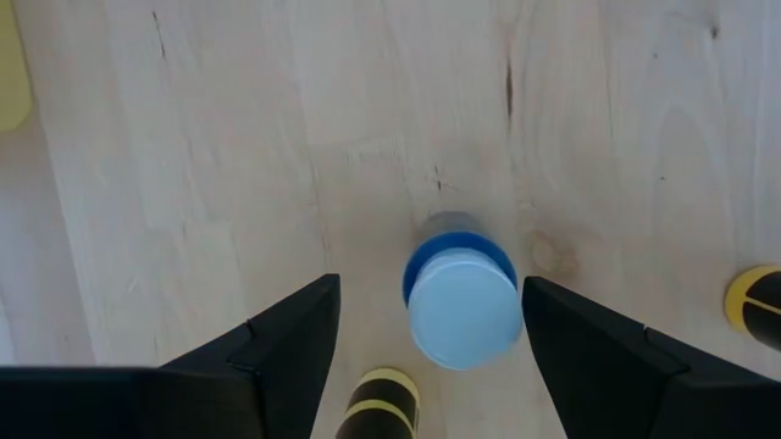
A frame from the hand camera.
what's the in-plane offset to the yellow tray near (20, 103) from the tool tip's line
Left by 7.9 inches / up by 1.8 inches
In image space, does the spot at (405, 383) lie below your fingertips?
Yes
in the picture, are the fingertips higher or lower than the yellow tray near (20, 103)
Lower
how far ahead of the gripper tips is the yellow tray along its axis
4.4 inches
